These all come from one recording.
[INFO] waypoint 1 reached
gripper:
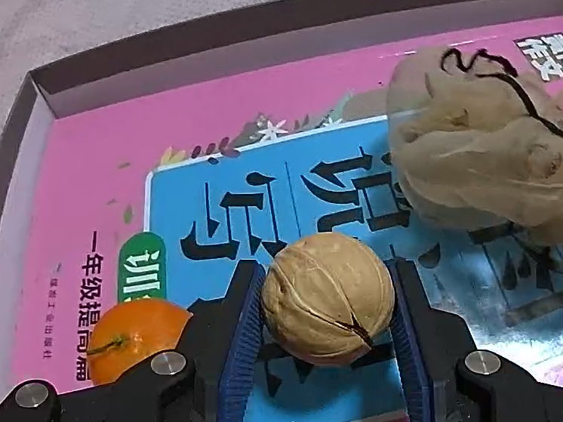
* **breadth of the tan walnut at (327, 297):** 0.031 meters
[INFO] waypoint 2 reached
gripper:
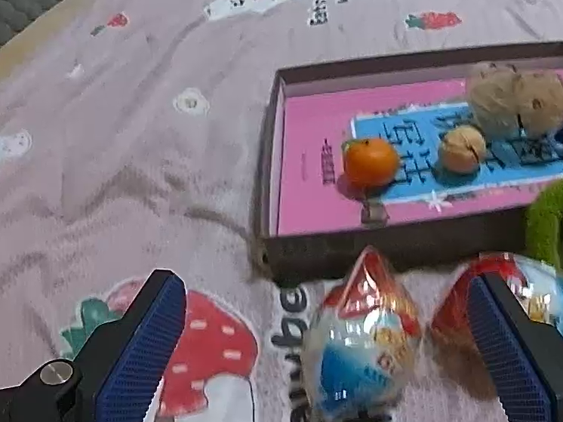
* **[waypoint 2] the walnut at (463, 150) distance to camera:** 0.302 meters
